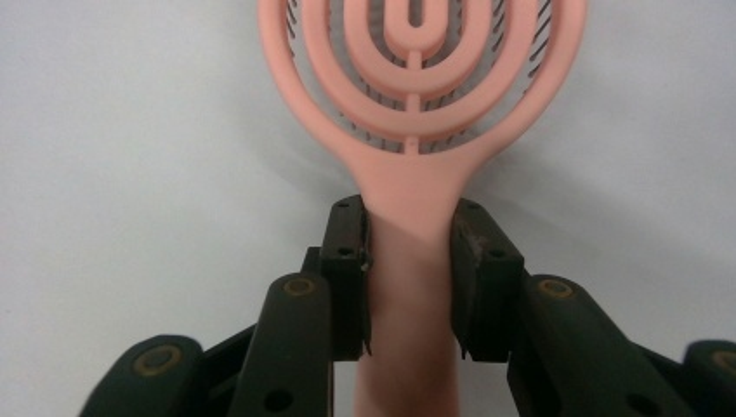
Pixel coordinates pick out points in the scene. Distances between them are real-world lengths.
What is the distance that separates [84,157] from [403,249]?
113mm

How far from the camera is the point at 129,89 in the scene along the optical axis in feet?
0.406

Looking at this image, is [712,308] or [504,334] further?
[712,308]

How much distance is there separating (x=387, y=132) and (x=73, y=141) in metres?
0.112

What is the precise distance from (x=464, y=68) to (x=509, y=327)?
49 millimetres

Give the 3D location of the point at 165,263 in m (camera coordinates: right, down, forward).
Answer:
(-0.065, 0.018, 0.121)

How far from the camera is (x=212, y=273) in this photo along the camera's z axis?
12.1 cm

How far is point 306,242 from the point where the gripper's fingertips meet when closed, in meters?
0.030

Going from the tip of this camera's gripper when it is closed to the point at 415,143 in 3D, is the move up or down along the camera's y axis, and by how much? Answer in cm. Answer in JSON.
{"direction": "up", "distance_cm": 1.9}

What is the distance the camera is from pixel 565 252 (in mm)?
119

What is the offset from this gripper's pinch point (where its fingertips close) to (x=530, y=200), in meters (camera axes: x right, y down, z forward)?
(0.043, -0.009, 0.008)

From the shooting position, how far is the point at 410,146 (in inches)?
2.98

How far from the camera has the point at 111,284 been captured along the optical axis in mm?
121

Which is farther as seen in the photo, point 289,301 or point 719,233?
point 719,233

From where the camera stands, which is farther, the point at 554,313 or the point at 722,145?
the point at 722,145

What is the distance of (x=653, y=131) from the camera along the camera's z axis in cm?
12.1

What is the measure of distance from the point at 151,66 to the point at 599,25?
0.148m

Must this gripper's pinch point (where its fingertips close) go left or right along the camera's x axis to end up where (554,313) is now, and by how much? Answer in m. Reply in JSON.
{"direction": "right", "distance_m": 0.020}

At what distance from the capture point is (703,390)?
0.053 m

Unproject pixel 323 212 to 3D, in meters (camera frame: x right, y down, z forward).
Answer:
(-0.014, 0.002, 0.121)

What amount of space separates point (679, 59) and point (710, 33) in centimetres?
1.3

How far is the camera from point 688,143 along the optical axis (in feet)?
0.396

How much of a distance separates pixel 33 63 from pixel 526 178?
0.166 metres

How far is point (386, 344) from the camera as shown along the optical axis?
0.075 metres

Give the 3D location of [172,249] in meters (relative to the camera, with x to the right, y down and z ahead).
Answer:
(-0.063, 0.013, 0.121)
